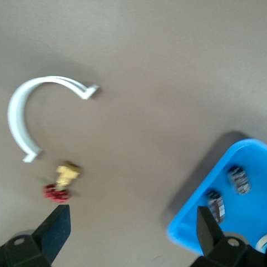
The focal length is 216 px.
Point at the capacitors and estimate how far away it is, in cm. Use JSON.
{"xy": [238, 179], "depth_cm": 39.7}
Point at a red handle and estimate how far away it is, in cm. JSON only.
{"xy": [63, 181], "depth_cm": 40.9}
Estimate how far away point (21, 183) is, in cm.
44.9
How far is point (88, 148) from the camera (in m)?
0.414
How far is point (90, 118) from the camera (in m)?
0.393
